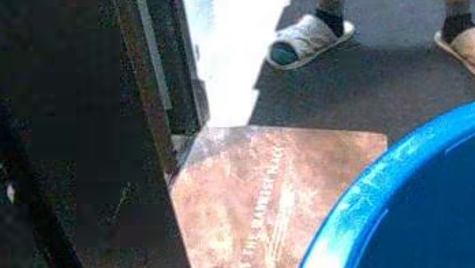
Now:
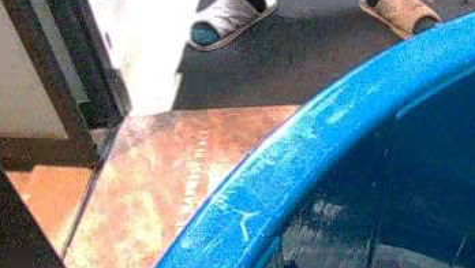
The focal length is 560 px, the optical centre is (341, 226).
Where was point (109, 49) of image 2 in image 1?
[197, 61]
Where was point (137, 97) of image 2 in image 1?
[214, 109]
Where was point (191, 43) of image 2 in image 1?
[270, 61]
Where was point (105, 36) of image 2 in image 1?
[195, 48]
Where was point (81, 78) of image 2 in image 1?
[168, 86]
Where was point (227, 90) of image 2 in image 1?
[302, 111]
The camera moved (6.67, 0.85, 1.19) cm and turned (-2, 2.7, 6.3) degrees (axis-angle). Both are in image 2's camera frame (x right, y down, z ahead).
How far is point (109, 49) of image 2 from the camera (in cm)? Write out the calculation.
In image 1: (197, 61)
Lens distortion: small
Without the rotation = (197, 61) rotated by (2, -2.7, -6.3) degrees = (148, 56)
Shift in x = 148 - 109 = 39 px
Pixels from centre = 148 - 341 = -193 px
Depth = (focal length * move right - pixels from centre * move ahead) / shift = (560 * 6.67 - (-193) * 1.19) / 39 = (3735.2 - (-229.67)) / 39 = 3964.87 / 39 = 101.7 cm
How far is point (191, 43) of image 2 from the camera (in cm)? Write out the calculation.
In image 1: (270, 61)
Lens distortion: small
Without the rotation = (270, 61) rotated by (2, -2.7, -6.3) degrees = (223, 49)
Shift in x = 223 - 191 = 32 px
Pixels from centre = 223 - 341 = -118 px
Depth = (focal length * move right - pixels from centre * move ahead) / shift = (560 * 6.67 - (-118) * 1.19) / 32 = (3735.2 - (-140.42)) / 32 = 3875.62 / 32 = 121.1 cm
